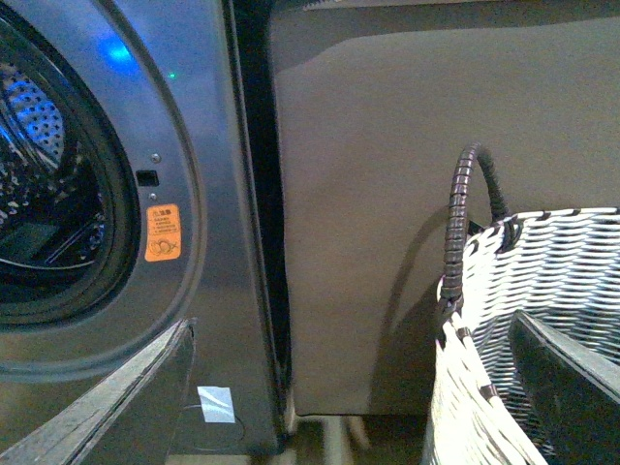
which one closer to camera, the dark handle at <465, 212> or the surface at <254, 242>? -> dark handle at <465, 212>
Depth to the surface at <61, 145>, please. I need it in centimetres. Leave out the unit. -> 80.3
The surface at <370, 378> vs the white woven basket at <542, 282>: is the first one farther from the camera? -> yes
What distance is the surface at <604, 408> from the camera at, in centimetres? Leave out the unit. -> 7.0
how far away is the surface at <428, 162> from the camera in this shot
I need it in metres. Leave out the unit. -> 0.344
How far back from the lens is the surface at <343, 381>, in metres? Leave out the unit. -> 0.500
